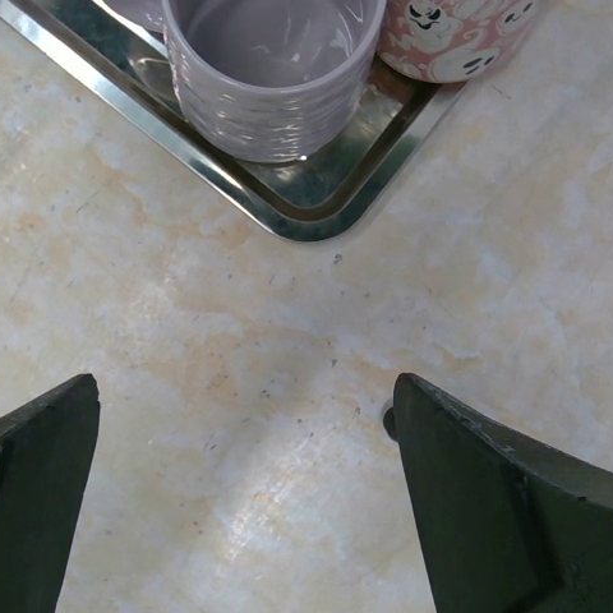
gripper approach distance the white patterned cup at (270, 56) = 219 mm
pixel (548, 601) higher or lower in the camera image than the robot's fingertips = lower
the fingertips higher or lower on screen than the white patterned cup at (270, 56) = lower
